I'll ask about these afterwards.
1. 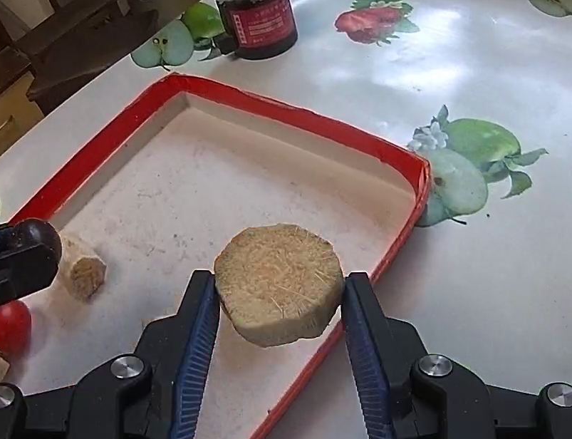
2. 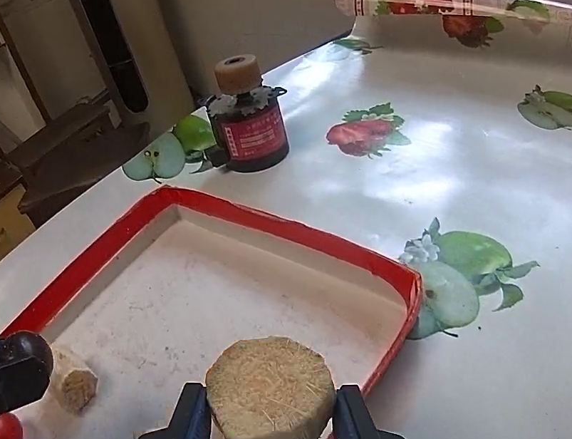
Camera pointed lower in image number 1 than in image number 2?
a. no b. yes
b
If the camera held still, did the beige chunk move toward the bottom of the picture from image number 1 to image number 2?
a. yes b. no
a
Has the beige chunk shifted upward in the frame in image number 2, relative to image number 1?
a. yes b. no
b
